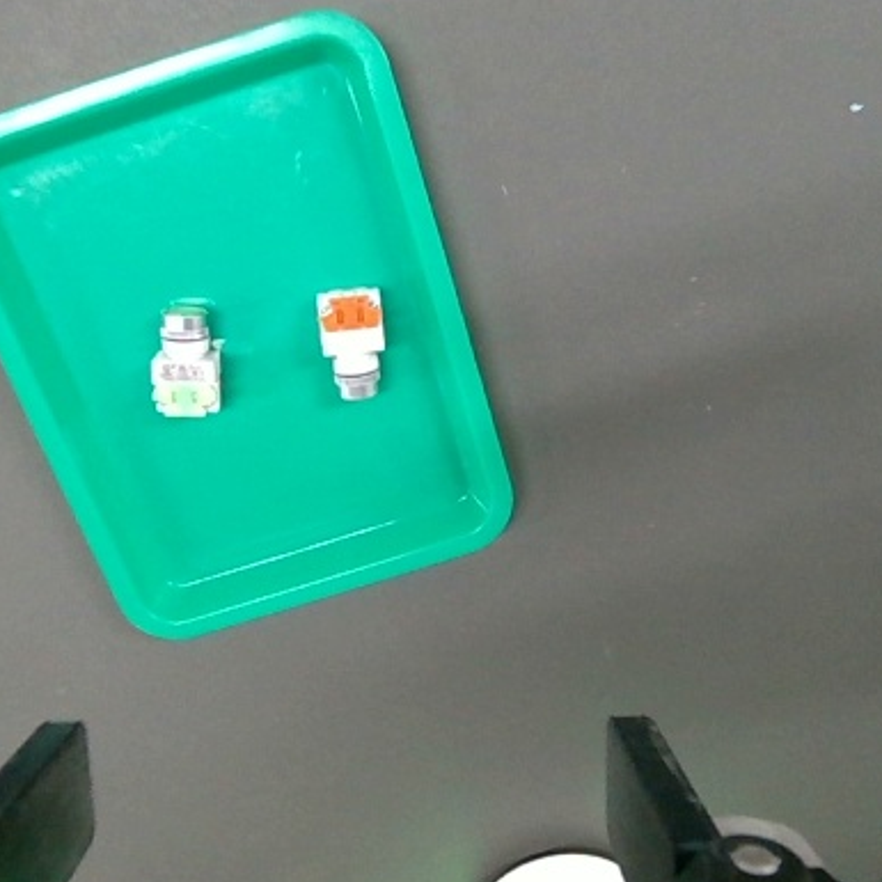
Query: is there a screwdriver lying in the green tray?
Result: No, there's no screwdriver in the tray.
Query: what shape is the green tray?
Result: Rectangular with rounded corners
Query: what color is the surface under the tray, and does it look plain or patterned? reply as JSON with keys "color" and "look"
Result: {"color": "gray", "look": "plain"}
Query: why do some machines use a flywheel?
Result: A flywheel stores rotational energy and smooths out changes in speed.
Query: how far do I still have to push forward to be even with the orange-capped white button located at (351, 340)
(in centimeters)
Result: 37.1 cm
